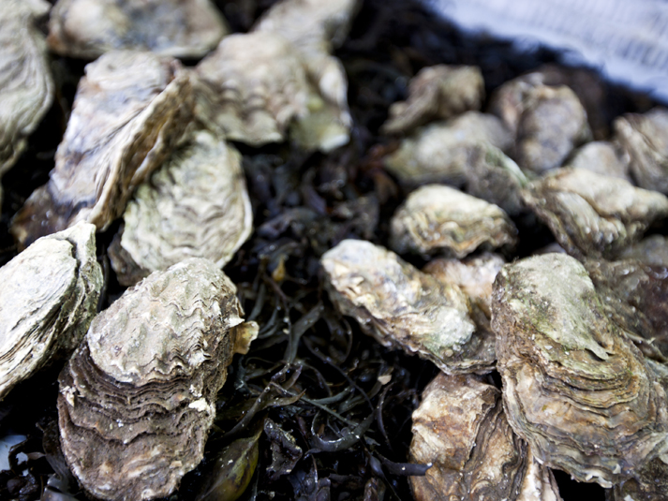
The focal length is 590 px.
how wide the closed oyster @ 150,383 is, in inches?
About 2.2 inches
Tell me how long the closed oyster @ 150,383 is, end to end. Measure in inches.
About 3.7 inches
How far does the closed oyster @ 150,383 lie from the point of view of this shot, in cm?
About 21.5 centimetres
